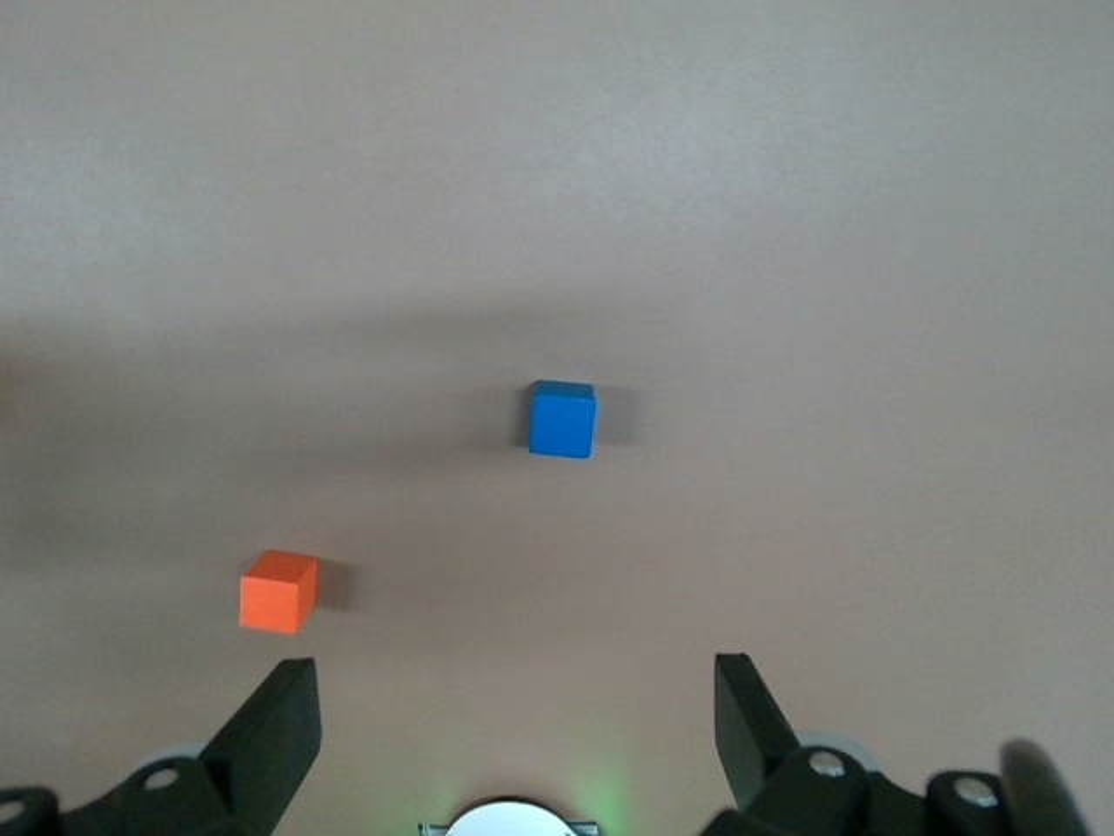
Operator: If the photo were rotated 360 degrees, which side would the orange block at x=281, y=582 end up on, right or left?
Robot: left
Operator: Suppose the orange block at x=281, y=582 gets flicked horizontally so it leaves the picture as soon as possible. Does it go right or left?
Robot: left
